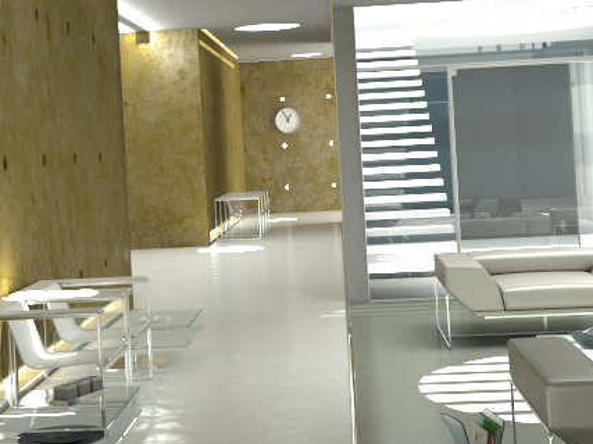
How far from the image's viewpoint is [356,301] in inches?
448

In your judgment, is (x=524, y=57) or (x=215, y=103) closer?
(x=524, y=57)

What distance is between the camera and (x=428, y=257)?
11339mm

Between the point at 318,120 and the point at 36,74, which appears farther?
the point at 318,120

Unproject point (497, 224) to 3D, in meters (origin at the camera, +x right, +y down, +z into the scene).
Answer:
(1.81, 0.01, 11.25)

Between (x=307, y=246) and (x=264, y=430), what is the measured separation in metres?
11.3

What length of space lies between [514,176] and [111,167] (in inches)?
142

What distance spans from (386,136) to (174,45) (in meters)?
7.84

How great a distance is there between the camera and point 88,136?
9.88m

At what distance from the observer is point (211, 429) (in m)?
6.53

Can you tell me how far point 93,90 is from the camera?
10.2 metres

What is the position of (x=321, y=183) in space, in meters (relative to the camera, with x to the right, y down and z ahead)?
(0.53, -0.82, 26.42)

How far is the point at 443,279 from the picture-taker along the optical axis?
8.71m

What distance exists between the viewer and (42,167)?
27.2ft

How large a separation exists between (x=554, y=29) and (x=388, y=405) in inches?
212

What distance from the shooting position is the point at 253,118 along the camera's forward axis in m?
26.4

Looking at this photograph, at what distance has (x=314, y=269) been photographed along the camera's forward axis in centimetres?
1438

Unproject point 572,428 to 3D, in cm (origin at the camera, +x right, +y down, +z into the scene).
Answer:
(97, 72, 448)

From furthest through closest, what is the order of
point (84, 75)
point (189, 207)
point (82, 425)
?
point (189, 207)
point (84, 75)
point (82, 425)

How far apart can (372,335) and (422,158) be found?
2.42m

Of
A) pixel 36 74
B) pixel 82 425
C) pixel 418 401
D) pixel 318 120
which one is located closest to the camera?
pixel 82 425

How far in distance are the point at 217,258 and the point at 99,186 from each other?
6.24m

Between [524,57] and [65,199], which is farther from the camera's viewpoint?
[524,57]
